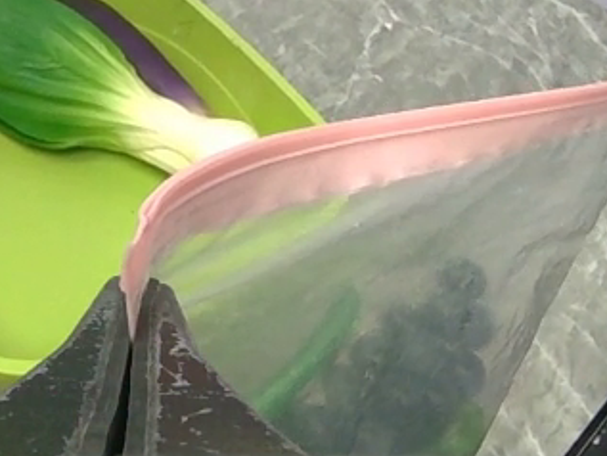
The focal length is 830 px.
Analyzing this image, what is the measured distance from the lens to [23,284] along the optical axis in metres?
0.51

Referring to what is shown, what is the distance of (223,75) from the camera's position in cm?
59.5

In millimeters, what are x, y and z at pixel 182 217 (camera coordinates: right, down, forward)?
(-23, -2, 153)

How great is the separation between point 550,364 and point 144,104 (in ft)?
1.02

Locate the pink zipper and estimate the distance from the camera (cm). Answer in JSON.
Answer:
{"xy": [403, 136], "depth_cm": 19.6}

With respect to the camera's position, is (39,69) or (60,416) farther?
(39,69)

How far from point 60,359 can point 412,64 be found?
2.143 ft

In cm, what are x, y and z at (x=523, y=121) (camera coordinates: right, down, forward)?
(5.7, -2.8, 22.7)

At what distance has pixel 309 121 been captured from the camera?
1.771 ft

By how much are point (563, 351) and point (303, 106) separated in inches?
9.07

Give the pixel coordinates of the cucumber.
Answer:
(309, 347)

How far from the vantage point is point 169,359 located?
4.01 inches

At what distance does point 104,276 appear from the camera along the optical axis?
523mm

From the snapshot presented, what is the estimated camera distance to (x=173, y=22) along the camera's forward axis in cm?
61.4

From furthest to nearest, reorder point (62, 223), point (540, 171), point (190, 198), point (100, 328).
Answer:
point (62, 223) → point (540, 171) → point (190, 198) → point (100, 328)

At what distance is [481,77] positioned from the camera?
727mm

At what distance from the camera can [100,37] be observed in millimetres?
572

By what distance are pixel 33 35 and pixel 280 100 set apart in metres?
0.18

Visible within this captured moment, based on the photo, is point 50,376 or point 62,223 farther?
point 62,223
